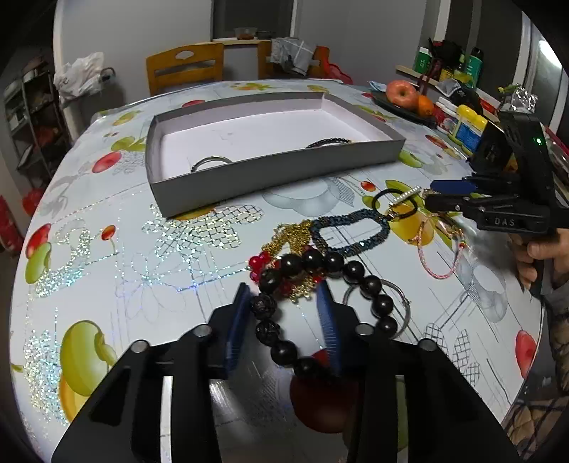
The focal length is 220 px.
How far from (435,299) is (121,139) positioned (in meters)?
0.46

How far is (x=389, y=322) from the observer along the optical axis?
4.33 inches

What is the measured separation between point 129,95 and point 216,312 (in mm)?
1396

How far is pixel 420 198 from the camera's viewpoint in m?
0.21

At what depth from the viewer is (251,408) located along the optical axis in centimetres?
8.7

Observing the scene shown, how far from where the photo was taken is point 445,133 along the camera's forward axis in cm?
43.5

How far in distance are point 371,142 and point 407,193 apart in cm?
6.6

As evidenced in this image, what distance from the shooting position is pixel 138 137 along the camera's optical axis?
0.876 ft

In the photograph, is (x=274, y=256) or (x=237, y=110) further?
(x=237, y=110)

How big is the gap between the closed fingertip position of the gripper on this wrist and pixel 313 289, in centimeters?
1.8

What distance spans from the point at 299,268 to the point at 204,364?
2.98 inches

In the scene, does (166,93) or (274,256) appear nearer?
(274,256)

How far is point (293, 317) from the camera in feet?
0.40

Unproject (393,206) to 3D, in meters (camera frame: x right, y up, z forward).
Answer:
(0.107, 0.028, 0.197)

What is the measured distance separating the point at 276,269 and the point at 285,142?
188 millimetres

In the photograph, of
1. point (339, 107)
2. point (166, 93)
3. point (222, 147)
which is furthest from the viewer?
point (166, 93)

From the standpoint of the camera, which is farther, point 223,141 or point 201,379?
point 223,141

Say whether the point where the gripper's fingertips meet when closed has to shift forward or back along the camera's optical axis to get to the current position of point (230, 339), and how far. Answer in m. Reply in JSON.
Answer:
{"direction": "back", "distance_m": 0.056}

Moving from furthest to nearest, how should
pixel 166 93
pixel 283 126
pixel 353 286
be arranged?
pixel 166 93 → pixel 283 126 → pixel 353 286

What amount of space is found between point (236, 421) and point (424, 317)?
0.14 meters

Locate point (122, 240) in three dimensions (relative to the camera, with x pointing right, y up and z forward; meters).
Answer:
(-0.135, -0.005, 0.145)

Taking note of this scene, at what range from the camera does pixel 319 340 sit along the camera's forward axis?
115 mm

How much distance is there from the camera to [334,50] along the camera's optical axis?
1.08 m

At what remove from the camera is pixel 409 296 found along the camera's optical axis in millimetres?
135

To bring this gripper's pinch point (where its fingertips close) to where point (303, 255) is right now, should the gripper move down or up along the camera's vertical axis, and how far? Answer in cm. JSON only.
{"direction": "up", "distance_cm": 2.3}

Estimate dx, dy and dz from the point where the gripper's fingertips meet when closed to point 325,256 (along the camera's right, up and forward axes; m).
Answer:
(0.026, 0.022, 0.004)

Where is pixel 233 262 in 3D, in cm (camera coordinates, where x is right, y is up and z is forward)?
(-3.5, -1.8, 14.4)
